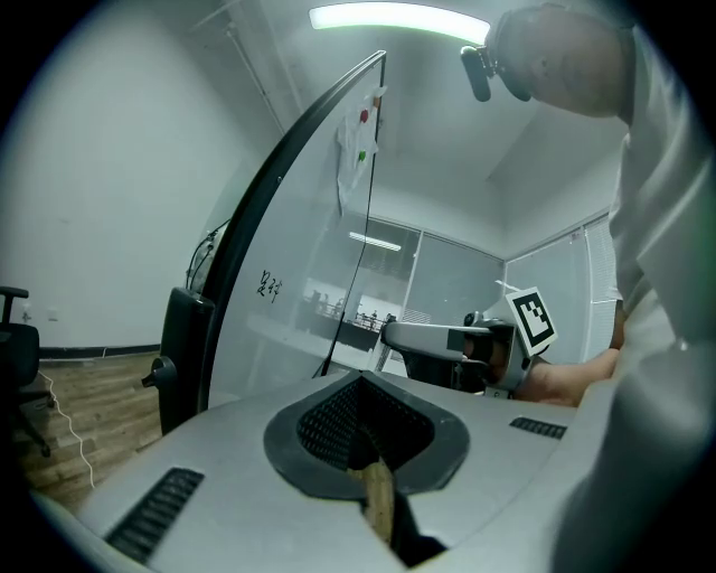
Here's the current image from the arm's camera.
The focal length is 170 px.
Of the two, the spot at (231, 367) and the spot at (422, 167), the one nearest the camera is the spot at (231, 367).
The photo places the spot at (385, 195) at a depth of 2.1 m.
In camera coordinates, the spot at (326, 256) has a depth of 0.4 m.
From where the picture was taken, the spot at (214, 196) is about 1.4 m away.
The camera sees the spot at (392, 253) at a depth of 2.0 m.
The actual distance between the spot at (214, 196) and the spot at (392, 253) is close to 2.2 m.
